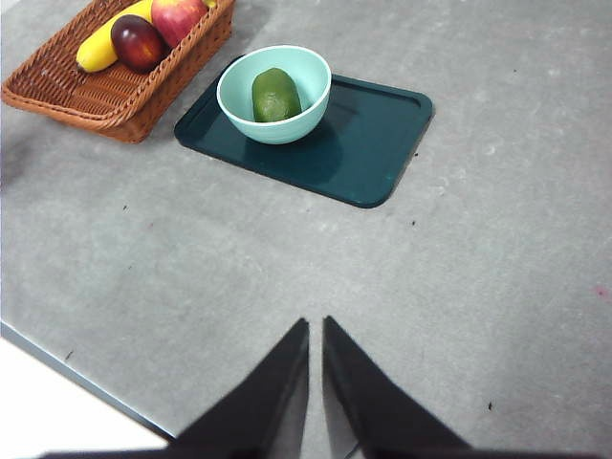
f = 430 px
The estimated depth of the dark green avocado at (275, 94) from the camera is 44.0 centimetres.
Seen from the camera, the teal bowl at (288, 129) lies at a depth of 42.6 centimetres.
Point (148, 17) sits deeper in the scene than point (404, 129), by 9.5 centimetres.
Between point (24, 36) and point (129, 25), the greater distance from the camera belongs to point (24, 36).
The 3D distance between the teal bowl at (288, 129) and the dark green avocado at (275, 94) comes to 4.3 centimetres.
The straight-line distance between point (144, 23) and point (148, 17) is 4.0 centimetres.
